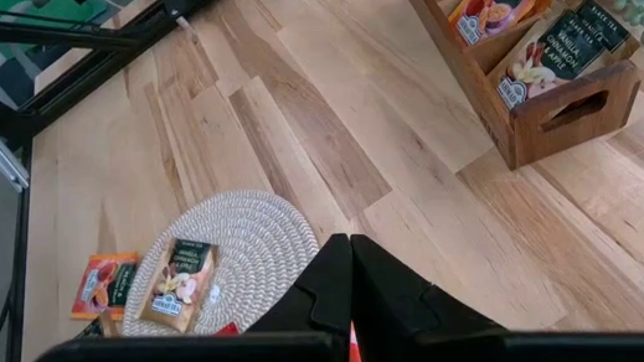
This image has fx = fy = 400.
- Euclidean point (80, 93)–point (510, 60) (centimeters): 60.6
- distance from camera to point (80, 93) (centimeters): 61.1
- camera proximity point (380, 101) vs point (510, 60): point (510, 60)
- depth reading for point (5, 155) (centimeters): 55.4
